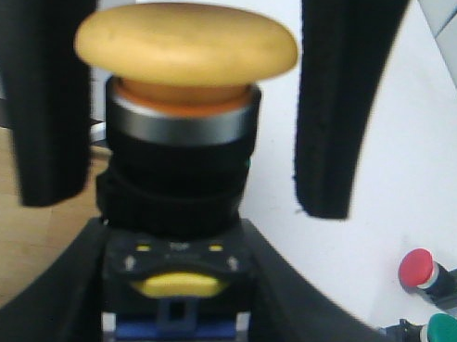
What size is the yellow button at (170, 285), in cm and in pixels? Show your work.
Actual span ≈ 1.8 cm
Opposite edges: (133, 286), (225, 284)
Apparent span = √((225 − 133)² + (286 − 284)²) = 92 px
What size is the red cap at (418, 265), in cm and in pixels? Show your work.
Actual span ≈ 3.4 cm
Opposite edges: (398, 276), (432, 259)
Apparent span = √((432 − 398)² + (276 − 259)²) = 38 px
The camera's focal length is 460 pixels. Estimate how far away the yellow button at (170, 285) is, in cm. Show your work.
Distance = focal length × actual span ÷ apparent span = 460 × 1.8 ÷ 92 = 9.0 cm
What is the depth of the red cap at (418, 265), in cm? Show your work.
Distance = focal length × actual span ÷ apparent span = 460 × 3.4 ÷ 38 = 41.2 cm
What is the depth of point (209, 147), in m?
0.083
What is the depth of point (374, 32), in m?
0.077
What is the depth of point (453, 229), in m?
0.492
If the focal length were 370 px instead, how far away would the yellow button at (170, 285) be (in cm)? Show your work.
Distance = focal length × actual span ÷ apparent span = 370 × 1.8 ÷ 92 = 7.2 cm
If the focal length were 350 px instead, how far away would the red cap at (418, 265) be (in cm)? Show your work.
Distance = focal length × actual span ÷ apparent span = 350 × 3.4 ÷ 38 = 31.3 cm
